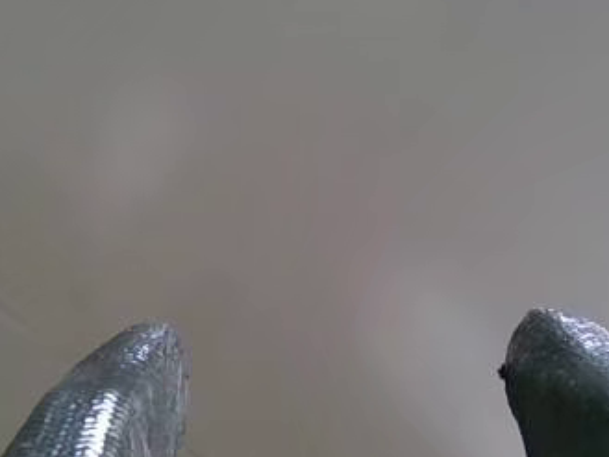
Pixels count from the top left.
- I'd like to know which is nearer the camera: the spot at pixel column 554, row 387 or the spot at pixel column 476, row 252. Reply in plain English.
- The nearer one is the spot at pixel column 554, row 387.
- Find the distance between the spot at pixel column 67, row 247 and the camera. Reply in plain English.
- Roughly 10.1 inches.
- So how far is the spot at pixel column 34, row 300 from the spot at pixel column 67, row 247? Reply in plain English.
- The distance is about 1.0 inches.
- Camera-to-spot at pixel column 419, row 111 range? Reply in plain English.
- I'd estimate 9.3 inches.
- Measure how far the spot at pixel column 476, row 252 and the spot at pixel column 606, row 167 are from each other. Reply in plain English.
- It's about 1.9 inches.
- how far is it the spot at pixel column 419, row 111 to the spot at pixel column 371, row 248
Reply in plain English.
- Straight line: 1.9 inches.
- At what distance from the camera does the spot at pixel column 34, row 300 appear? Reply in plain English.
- It's roughly 10.3 inches from the lens.
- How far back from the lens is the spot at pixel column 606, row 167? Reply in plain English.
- The depth is 9.6 inches.
